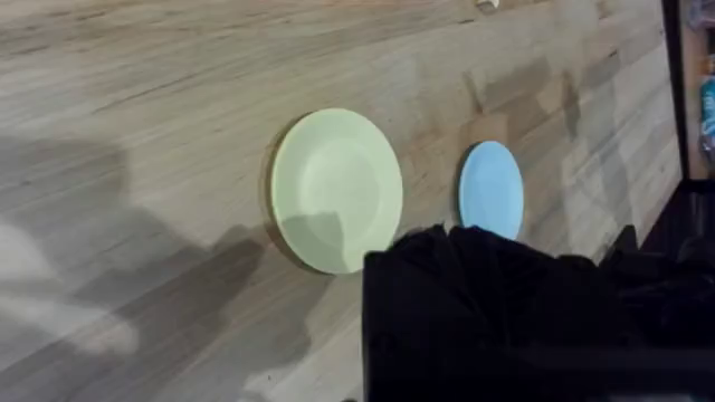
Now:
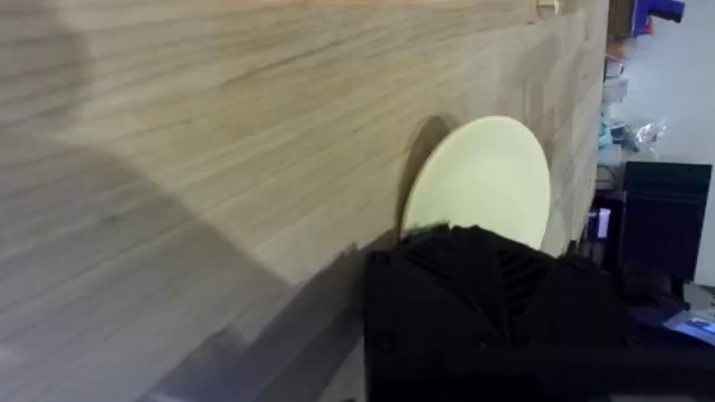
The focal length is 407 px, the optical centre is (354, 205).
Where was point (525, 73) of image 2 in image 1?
[469, 65]
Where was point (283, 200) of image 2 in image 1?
[151, 175]
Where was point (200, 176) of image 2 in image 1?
[83, 161]
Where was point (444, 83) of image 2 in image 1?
[326, 88]
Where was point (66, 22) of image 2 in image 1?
out of view
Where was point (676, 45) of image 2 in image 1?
out of view
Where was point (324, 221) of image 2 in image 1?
[193, 189]
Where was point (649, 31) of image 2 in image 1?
out of view
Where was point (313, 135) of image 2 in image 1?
[174, 135]
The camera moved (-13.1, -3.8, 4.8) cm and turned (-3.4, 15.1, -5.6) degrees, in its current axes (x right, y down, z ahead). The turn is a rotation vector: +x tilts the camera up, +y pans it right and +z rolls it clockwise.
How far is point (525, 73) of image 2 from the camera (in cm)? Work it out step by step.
In image 1: (469, 65)
Lens distortion: small
With the camera's turn undone = (469, 65) rotated by (3.4, -15.1, 5.6) degrees = (374, 51)
Disparity in x = 374 - 525 = -151 px
Pixels from centre = 374 - 354 = 20 px
Depth = (focal length * move right - pixels from centre * move ahead) / disparity = (407 * (-13.1) - 20 * 4.8) / (-151) = (-5331.7 - 96) / (-151) = -5427.7 / (-151) = 35.9 cm
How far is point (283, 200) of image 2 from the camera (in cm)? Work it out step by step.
In image 1: (151, 175)
Lens distortion: small
With the camera's turn undone = (151, 175) rotated by (3.4, -15.1, 5.6) degrees = (-4, 112)
Disparity in x = -4 - 283 = -287 px
Pixels from centre = -4 - 354 = -358 px
Depth = (focal length * move right - pixels from centre * move ahead) / disparity = (407 * (-13.1) - (-358) * 4.8) / (-287) = (-5331.7 - (-1718.4)) / (-287) = -3613.3 / (-287) = 12.6 cm
